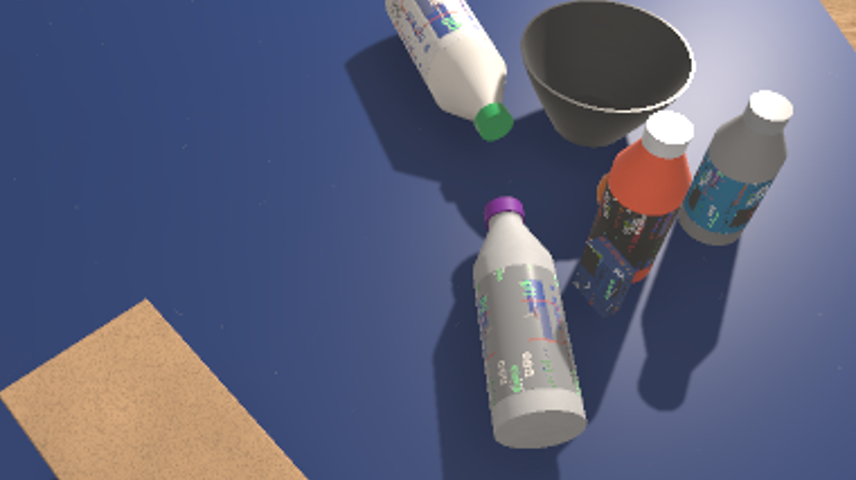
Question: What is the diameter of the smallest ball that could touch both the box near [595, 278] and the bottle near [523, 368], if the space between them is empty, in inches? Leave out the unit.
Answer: 0.9

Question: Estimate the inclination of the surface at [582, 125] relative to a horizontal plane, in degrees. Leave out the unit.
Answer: 62

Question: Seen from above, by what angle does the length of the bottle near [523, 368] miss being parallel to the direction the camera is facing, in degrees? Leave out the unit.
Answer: 6

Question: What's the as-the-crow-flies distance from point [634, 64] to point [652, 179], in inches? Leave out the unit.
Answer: 8.7

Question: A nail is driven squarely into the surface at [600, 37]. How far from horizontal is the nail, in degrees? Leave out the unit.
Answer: 27

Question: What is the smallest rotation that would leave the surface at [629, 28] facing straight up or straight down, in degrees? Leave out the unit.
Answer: 66

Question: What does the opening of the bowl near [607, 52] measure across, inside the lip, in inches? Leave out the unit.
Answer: 5.5

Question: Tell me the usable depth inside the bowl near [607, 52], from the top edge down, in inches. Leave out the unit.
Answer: 2.9

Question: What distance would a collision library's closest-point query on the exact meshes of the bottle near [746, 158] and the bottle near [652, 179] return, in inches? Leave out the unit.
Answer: 1.5

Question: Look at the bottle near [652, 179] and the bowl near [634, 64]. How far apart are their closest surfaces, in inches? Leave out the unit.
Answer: 2.1

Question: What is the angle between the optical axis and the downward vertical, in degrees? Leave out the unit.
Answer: 38

